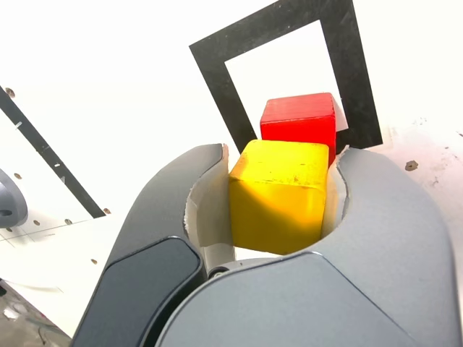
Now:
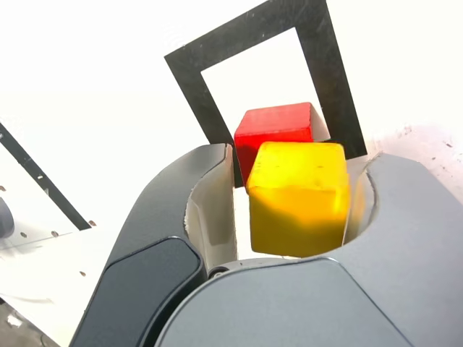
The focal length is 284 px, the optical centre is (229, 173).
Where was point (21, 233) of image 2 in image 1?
[34, 221]
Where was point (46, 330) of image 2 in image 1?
[53, 319]
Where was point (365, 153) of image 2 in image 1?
[381, 143]
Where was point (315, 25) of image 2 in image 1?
[339, 18]
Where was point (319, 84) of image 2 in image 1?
[340, 75]
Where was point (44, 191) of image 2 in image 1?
[60, 179]
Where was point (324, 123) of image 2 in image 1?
[343, 114]
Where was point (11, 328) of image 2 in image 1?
[9, 320]
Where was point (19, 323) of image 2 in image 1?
[16, 316]
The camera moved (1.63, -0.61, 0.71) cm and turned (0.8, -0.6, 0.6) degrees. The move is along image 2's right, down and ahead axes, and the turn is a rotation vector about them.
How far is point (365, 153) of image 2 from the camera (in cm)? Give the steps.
In image 1: (381, 143)
Lens distortion: small
Corrected for the turn = (381, 143) rotated by (-0.8, 0.6, -0.6) degrees = (384, 145)
Shift in x = 384 - 365 = 19 px
Pixels from centre = 384 - 229 = 155 px
Depth = (focal length * move right - pixels from centre * move ahead) / shift = (284 * 1.63 - 155 * 0.71) / 19 = (462.92 - 110.05) / 19 = 352.87 / 19 = 18.6 cm
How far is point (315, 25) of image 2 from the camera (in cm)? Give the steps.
In image 1: (339, 18)
Lens distortion: small
Corrected for the turn = (339, 18) rotated by (-0.8, 0.6, -0.6) degrees = (340, 21)
Shift in x = 340 - 315 = 25 px
Pixels from centre = 340 - 229 = 111 px
Depth = (focal length * move right - pixels from centre * move ahead) / shift = (284 * 1.63 - 111 * 0.71) / 25 = (462.92 - 78.81) / 25 = 384.11 / 25 = 15.4 cm
